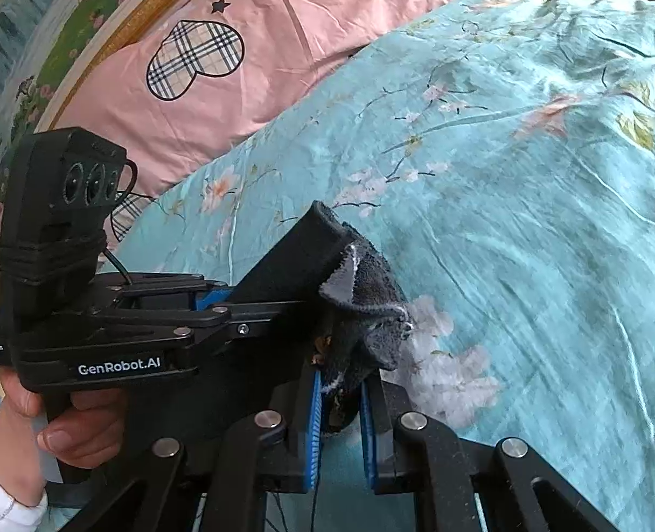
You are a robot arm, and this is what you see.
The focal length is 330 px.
What is the Euclidean distance between the spot at (466, 274) and the spot at (453, 292)? I need it in centimetres. No need to be exact. Write numbers in words.
one centimetre
How far away from the viewer does the spot at (533, 125) sit? I need it in centimetres. No need to be exact. Write numbers in words.
sixteen centimetres
distance from the spot at (333, 152) to the spot at (309, 147)? I need it in centimetres. No need to be exact. Write numbers in words.
six centimetres
Say how far the spot at (533, 125) is from the spot at (565, 58). I need it in centimetres. No need to be exact. Write numbers in words.
eleven centimetres
From where this photo was taken, how far away is the spot at (309, 147)? I need it in centimetres. No need to be exact. Write numbers in words.
thirty-eight centimetres
